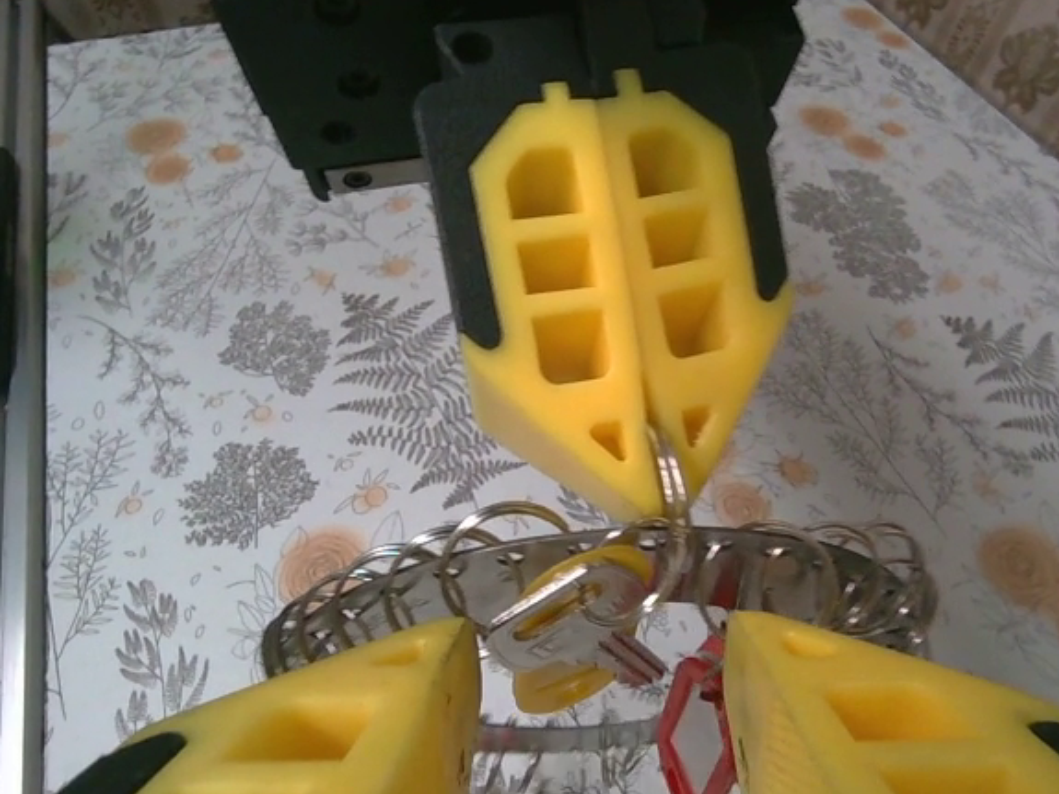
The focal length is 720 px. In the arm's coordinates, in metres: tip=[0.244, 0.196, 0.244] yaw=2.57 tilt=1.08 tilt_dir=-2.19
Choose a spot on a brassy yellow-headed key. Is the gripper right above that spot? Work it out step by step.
Brassy yellow-headed key: at (558, 688)
Where the gripper would land: (582, 711)
Error right in the picture ~ -0.004 m
Error up in the picture ~ 0.005 m
Picture right, in the arm's axes = (cos(yaw), sin(yaw)) = (cos(2.57), sin(2.57)) = (-0.841, 0.541)
Picture up, in the arm's axes = (-sin(yaw), cos(yaw)) = (-0.541, -0.841)
Move = error right * picture right + error up * picture up = -0.004 * (-0.841, 0.541) + 0.005 * (-0.541, -0.841) = (0.001, -0.006) m
New position = tip + move = (0.244, 0.196) + (0.001, -0.006) = (0.245, 0.190) m
Length of the move = sqrt(0.001**2 + (-0.006)**2) = 0.006 m
Lined up (within 0.02 m)? 0.006 < 0.02, so yes
